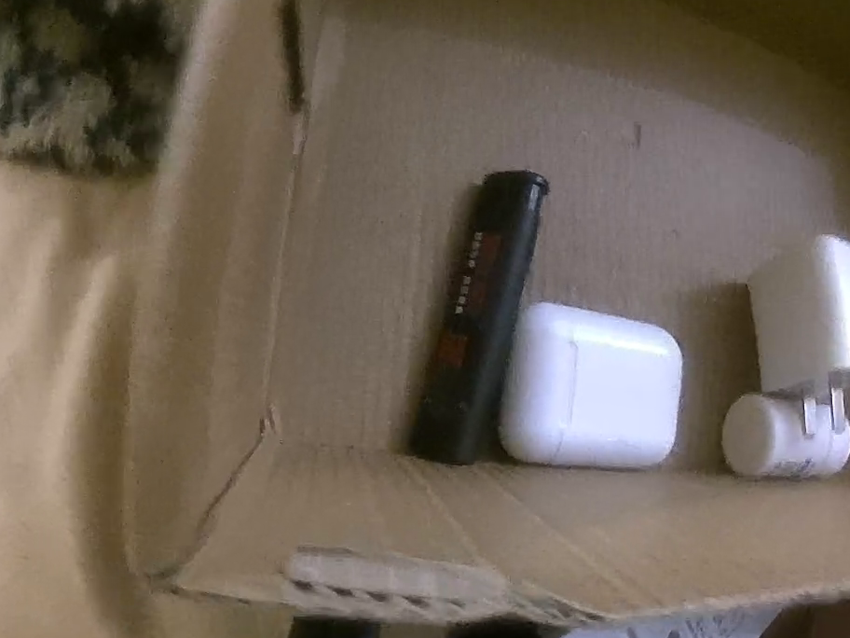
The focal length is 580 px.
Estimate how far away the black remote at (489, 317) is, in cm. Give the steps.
Actual size ~ 2.0 cm
Edge pixels: (444, 307), (516, 324)
Size in the image = sqrt((516 - 444)**2 + (324 - 307)**2) = 74 px
Depth = focal length * actual size / size in the image = 580 * 2.0 / 74 = 15.7 cm
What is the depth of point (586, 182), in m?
0.160
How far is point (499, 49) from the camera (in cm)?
15.4
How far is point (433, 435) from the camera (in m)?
0.148
